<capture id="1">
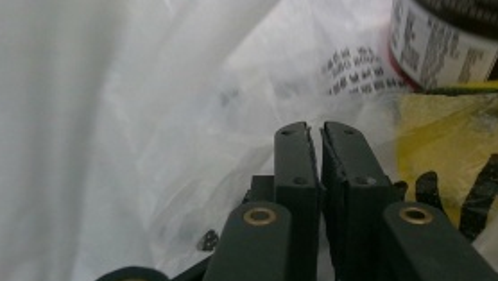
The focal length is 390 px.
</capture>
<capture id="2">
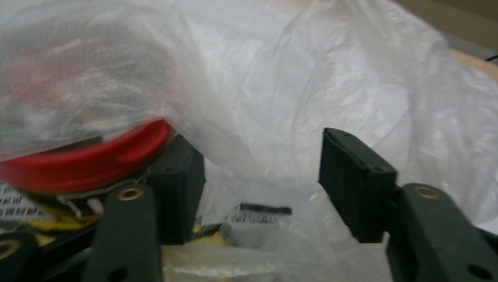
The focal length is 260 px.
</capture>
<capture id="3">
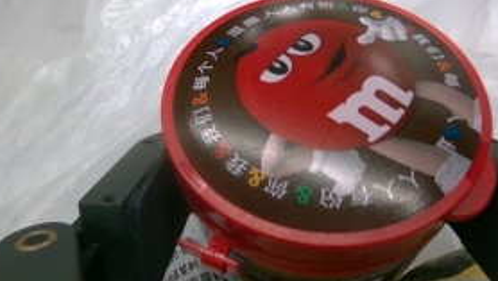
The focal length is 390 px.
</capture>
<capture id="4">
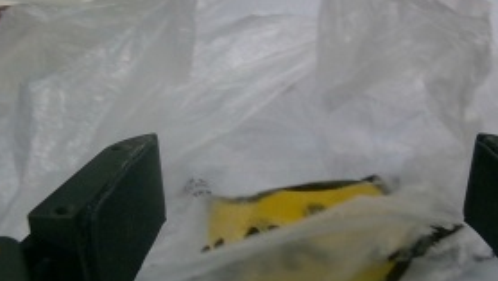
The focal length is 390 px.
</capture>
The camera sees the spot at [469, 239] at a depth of 168 mm.
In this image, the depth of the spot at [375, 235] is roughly 157 mm.
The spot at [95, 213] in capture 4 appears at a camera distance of 69 mm.
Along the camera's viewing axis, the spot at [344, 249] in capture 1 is 78 mm out.
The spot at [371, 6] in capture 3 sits 91 mm from the camera.
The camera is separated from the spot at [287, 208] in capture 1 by 79 mm.
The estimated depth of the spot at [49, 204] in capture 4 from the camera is 70 mm.
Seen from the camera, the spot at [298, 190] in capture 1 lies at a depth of 79 mm.
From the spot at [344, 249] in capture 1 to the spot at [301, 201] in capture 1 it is 13 mm.
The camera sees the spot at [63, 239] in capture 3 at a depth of 67 mm.
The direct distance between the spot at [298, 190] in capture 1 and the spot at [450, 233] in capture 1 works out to 30 mm.
